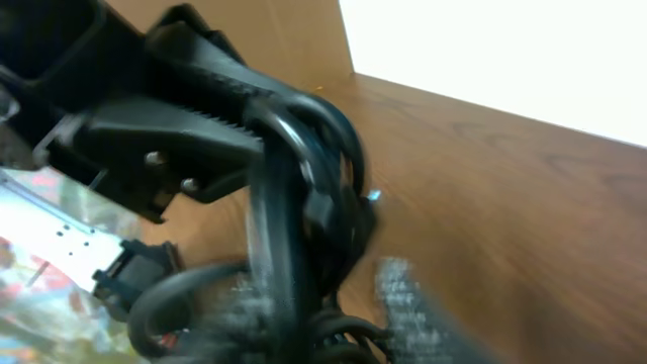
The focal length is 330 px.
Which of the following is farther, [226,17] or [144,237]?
[226,17]

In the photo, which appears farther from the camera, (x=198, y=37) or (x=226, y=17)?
(x=226, y=17)

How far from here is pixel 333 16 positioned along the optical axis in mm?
1010

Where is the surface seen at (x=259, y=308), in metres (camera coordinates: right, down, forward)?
(-0.015, 0.031, 0.078)

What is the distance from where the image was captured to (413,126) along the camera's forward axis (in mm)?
775

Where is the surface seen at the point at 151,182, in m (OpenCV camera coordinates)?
(-0.078, 0.001, 0.150)

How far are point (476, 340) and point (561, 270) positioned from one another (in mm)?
149

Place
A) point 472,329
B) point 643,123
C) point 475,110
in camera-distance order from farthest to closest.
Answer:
point 475,110, point 643,123, point 472,329

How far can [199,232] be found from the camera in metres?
0.703

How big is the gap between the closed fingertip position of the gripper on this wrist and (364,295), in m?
0.405

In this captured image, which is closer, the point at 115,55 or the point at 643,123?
the point at 115,55

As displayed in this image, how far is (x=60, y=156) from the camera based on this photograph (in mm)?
143

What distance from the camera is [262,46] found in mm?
957

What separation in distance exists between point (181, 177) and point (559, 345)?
0.426 metres

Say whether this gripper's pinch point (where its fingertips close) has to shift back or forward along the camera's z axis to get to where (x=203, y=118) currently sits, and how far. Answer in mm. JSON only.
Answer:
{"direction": "forward", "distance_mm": 29}

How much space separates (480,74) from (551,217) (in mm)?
382

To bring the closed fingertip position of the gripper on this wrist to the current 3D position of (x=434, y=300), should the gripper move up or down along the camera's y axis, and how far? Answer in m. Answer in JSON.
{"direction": "down", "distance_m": 0.126}

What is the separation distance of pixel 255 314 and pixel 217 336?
1.7cm

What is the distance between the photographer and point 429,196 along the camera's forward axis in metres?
0.587

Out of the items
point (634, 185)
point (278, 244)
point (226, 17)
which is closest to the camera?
point (278, 244)

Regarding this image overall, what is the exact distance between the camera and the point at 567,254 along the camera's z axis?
16.97 inches

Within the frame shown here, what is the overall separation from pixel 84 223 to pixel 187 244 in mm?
280

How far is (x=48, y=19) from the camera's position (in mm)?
118

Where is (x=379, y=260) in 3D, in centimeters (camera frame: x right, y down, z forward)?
(9.2, 12.5, 51.1)

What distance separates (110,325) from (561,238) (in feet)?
1.984

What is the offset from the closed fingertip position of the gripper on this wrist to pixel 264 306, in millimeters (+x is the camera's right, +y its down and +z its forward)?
(-14, -4, -14)

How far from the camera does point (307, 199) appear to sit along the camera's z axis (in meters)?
0.107
